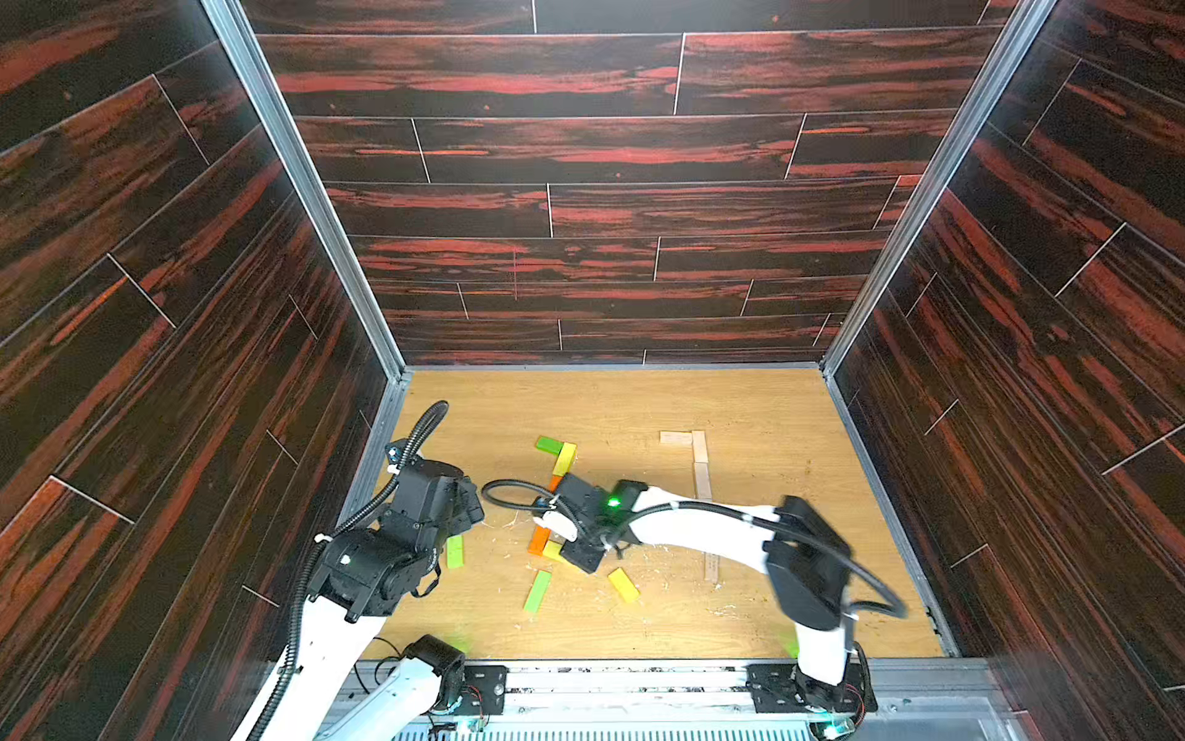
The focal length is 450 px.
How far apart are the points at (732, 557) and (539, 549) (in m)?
0.47
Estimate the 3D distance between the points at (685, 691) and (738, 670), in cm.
9.9
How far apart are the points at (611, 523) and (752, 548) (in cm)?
18.2
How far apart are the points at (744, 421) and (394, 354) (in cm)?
91.5
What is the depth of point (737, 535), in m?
0.50
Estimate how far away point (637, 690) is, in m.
0.76
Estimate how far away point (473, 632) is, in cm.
81.2
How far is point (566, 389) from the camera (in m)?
1.18
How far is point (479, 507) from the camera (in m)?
0.64
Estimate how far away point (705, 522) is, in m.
0.53
